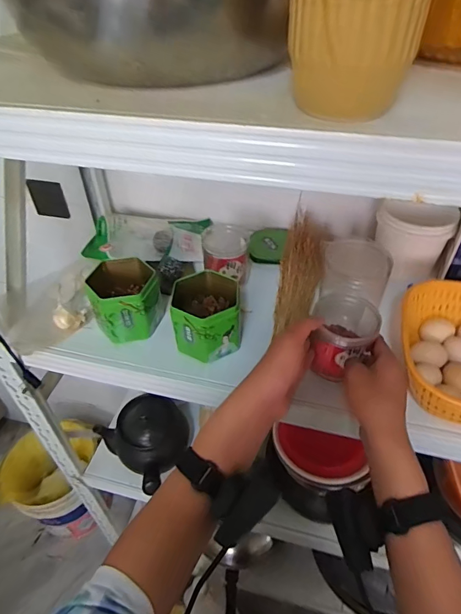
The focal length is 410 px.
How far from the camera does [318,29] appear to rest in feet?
0.899

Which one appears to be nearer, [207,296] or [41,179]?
[207,296]

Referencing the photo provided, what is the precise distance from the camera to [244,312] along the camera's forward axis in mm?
666

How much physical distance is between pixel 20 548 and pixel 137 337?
1181mm

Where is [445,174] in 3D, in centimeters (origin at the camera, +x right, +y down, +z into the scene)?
(16.0, -9.9, 30.3)

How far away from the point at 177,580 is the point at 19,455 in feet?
3.591

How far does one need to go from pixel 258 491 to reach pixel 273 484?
0.115 ft

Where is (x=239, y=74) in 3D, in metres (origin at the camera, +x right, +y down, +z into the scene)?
(0.008, -0.223, 0.389)

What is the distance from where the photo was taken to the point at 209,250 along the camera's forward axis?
2.226 feet

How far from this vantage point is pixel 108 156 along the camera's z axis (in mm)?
349

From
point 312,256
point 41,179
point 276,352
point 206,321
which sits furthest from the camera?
point 41,179

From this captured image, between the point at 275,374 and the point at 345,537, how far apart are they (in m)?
0.164

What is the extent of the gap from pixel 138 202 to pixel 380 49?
717 millimetres

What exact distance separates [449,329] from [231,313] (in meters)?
0.320

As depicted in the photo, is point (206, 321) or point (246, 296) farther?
point (246, 296)

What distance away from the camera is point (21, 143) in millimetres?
364

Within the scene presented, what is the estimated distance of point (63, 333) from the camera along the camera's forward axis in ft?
2.064

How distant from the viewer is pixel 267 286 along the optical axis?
72.8cm

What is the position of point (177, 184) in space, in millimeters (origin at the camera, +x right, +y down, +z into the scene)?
(-123, -286, 943)

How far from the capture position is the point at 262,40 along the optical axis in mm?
377

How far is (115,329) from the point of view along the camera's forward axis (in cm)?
61.0

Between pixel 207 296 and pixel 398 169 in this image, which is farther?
pixel 207 296

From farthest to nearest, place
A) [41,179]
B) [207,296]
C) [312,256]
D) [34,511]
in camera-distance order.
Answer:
1. [34,511]
2. [41,179]
3. [312,256]
4. [207,296]
